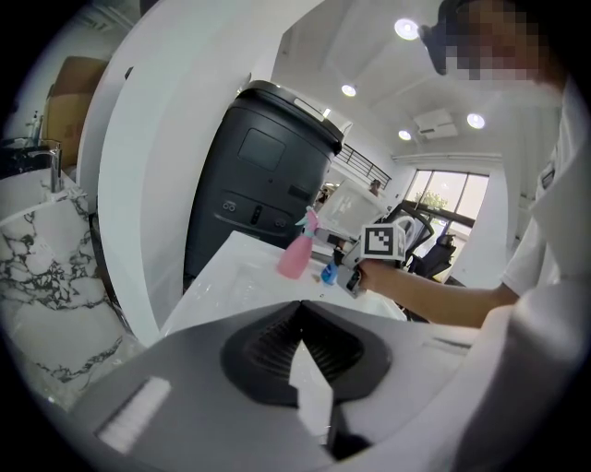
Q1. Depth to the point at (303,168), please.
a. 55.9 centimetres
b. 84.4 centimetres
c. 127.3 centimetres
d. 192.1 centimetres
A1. a. 55.9 centimetres

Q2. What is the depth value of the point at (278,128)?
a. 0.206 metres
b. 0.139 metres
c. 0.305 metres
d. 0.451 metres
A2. d. 0.451 metres

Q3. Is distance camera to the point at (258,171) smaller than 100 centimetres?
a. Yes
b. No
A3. a. Yes

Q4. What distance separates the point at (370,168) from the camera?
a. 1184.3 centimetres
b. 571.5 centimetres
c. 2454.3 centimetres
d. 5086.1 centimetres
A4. b. 571.5 centimetres

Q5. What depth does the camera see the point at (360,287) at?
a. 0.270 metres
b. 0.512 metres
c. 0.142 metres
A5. a. 0.270 metres

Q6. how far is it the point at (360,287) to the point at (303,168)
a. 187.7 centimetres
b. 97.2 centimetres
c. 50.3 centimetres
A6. c. 50.3 centimetres

